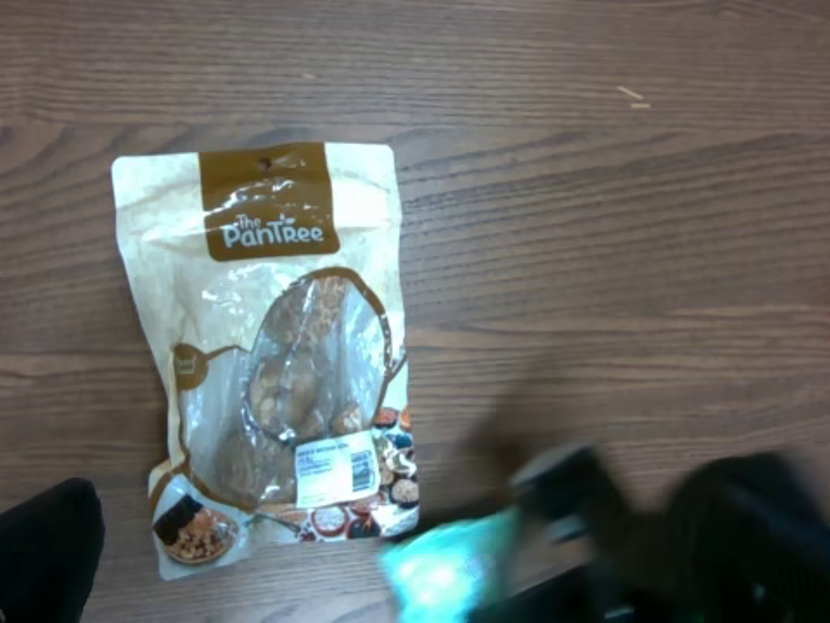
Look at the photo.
Query: If the camera rolled a half turn around its lens axis, which side of the image would the package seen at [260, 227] be on, right or left?
Result: right
Query: Relative to the package, is the camera's pointing error a leftward one?
Result: no
